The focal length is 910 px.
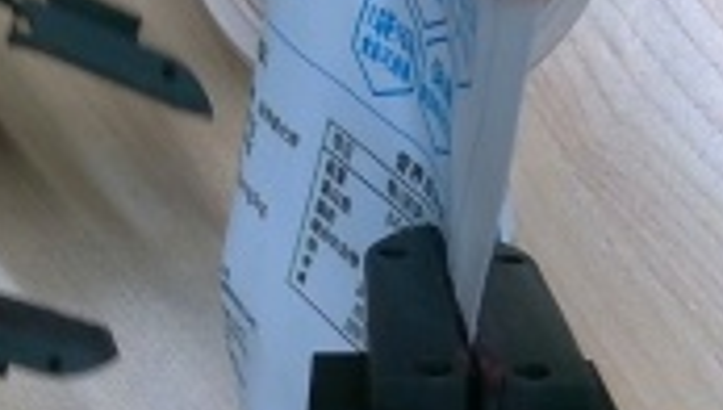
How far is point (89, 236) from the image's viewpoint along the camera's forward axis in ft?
0.842

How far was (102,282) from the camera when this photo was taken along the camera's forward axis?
0.257 meters

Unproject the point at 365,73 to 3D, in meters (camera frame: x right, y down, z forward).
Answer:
(0.001, -0.018, 0.125)

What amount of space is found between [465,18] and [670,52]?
17.9cm

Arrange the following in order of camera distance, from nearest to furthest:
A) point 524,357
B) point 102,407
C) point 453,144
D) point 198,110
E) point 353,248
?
point 524,357, point 453,144, point 353,248, point 198,110, point 102,407

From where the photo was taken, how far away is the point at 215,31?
0.256 metres

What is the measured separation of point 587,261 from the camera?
0.852ft

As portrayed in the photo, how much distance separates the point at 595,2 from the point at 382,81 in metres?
0.153

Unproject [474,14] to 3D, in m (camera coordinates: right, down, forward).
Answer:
(0.012, -0.020, 0.097)

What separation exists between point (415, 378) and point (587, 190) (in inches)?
7.51

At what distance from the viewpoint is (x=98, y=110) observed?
10.09 inches

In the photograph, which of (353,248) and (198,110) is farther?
(198,110)

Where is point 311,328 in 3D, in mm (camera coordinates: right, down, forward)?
(-8, 20, 145)

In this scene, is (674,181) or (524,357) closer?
(524,357)

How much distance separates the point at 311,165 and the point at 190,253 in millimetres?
129

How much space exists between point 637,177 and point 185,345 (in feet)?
0.450

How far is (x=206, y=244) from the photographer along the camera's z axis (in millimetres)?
258

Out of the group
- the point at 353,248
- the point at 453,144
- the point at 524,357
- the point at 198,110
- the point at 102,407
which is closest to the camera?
the point at 524,357

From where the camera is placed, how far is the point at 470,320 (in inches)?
3.60

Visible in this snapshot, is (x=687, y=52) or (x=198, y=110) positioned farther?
(x=687, y=52)

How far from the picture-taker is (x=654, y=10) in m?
0.259

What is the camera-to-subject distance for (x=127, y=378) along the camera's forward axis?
0.258 metres
